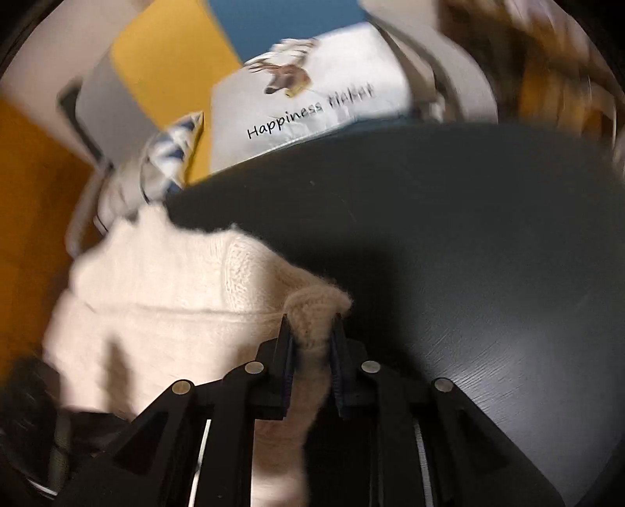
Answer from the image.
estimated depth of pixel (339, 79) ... 0.389 m
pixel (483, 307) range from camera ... 0.119 m
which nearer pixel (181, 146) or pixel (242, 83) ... Pixel (242, 83)
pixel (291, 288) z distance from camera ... 0.153 m
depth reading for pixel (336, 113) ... 0.423 m
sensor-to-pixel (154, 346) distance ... 0.184 m
